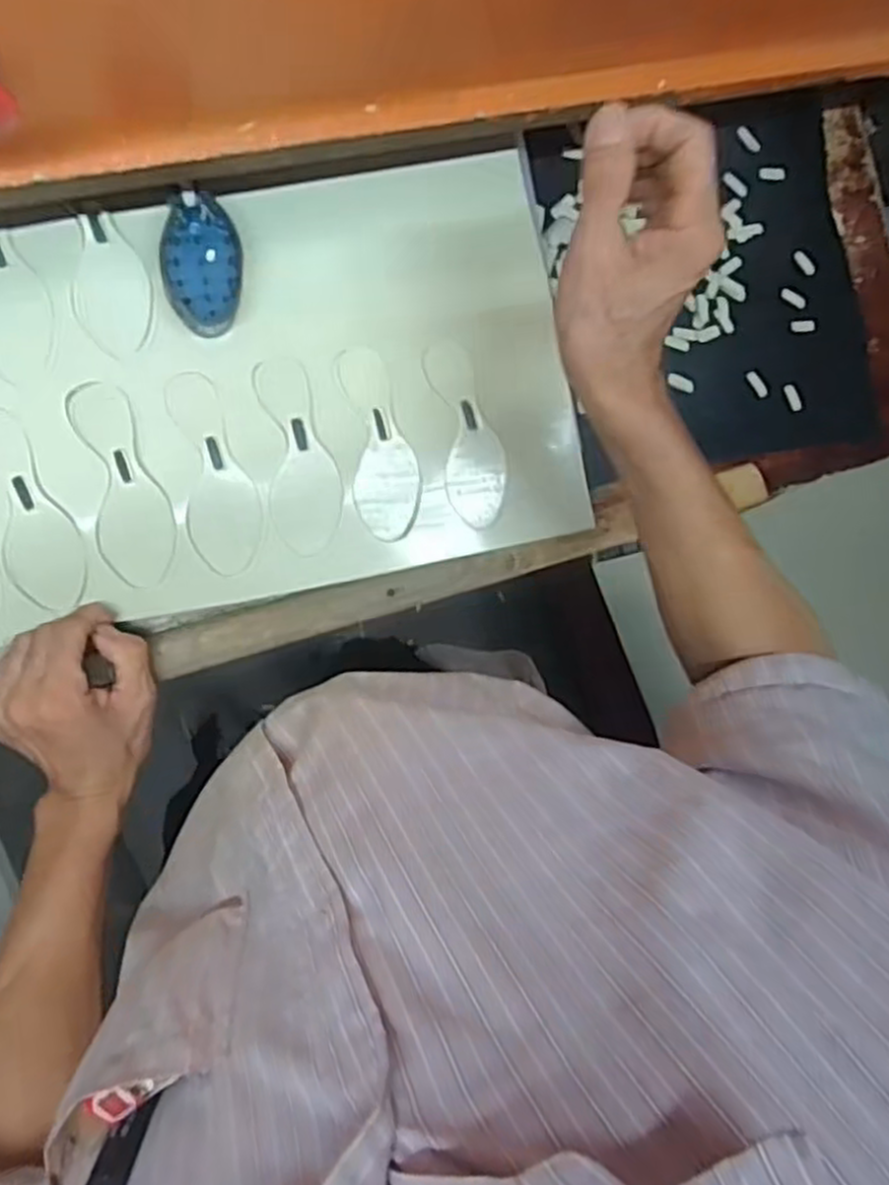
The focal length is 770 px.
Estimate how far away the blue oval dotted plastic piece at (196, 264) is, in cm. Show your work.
Edge pixels: (204, 192), (197, 335)
Real span ~ 9.0 cm
Span in the image = sqrt((204 - 197)**2 + (335 - 192)**2) = 143 px
Distance from the camera = focal length * real span / span in the image = 770 * 9.0 / 143 = 48.5 cm
